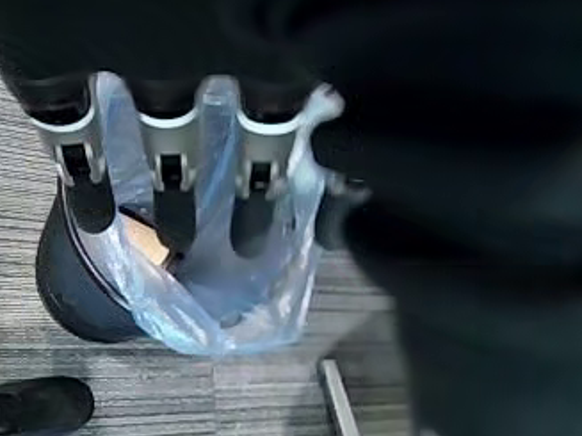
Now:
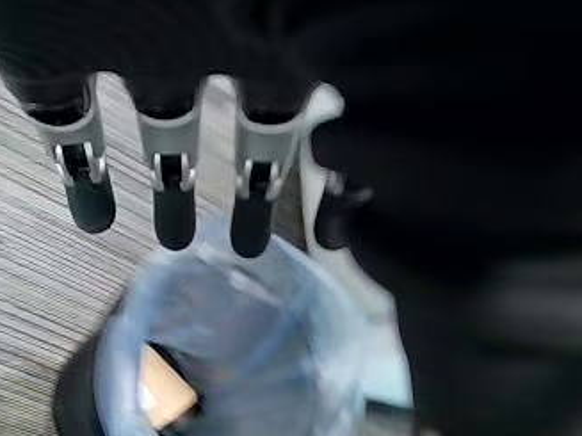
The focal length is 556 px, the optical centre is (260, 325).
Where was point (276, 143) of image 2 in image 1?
on the gripper
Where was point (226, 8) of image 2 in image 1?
on the gripper
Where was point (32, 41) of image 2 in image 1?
on the gripper
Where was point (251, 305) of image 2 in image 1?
hidden
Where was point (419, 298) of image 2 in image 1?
on the gripper
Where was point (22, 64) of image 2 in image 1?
on the gripper
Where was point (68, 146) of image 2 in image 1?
on the gripper
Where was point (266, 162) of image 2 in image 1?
on the gripper
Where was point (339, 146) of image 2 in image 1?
on the gripper
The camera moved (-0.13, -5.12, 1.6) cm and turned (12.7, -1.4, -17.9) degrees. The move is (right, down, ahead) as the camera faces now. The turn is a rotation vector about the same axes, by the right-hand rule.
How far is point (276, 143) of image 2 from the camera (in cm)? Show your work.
Match in image 1: it moves with the camera, so can't triangulate
Depth ≈ 13.6 cm
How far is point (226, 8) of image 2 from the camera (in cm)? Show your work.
Match in image 1: it moves with the camera, so can't triangulate
Depth ≈ 6.4 cm
